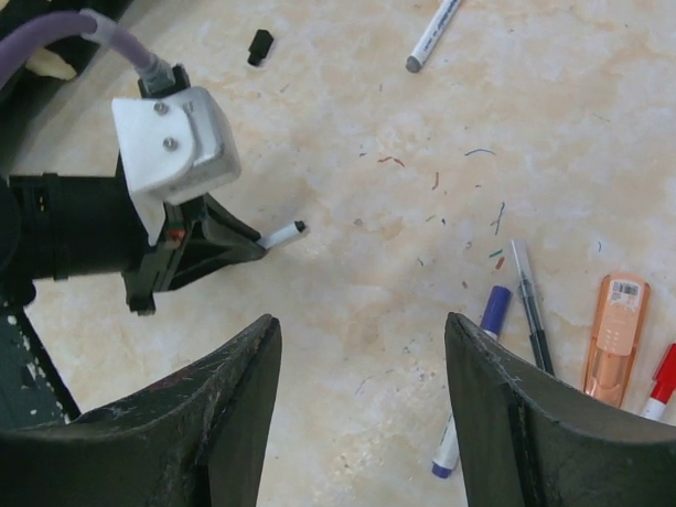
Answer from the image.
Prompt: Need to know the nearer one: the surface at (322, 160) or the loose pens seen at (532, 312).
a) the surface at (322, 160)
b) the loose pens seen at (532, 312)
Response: b

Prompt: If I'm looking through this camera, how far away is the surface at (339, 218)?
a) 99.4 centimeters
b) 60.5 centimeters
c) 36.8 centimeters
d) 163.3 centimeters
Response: c

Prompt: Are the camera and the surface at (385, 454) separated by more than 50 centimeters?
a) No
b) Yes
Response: a

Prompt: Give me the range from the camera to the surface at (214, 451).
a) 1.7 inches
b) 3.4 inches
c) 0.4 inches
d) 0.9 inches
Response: b

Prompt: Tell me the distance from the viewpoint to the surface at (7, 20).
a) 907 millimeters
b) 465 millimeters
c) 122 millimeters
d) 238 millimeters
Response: b

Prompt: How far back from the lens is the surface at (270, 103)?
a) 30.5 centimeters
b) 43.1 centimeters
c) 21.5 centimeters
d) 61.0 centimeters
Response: b

